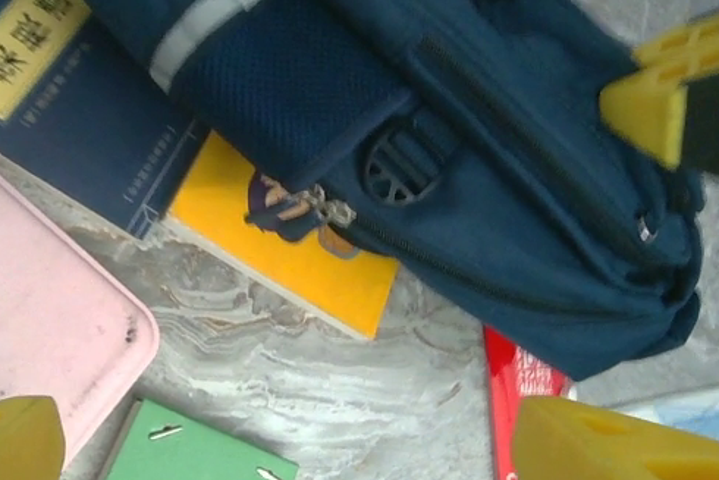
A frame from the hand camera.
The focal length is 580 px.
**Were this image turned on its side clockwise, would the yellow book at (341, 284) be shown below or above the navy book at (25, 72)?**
below

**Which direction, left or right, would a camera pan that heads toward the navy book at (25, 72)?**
left

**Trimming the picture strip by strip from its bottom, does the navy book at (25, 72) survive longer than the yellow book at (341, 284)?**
yes

